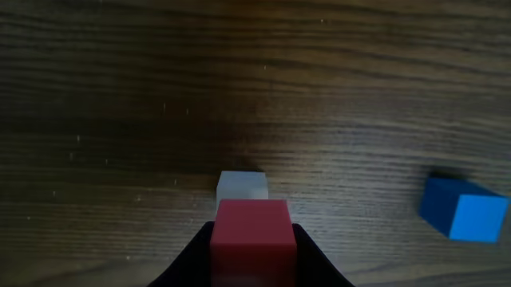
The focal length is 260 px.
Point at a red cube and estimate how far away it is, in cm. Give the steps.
Pixel: (252, 244)
Edge pixels: (210, 243), (295, 243)
Size in pixels = 295 − 210 = 85 px
Physical size ≈ 2.6 cm
Depth = focal length × physical size / size in pixels = 260 × 2.6 / 85 = 8.0 cm
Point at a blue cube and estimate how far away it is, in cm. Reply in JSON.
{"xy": [464, 210], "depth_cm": 13.5}
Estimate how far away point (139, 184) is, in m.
0.16
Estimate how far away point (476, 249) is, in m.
0.17
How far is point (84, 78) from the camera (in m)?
0.14
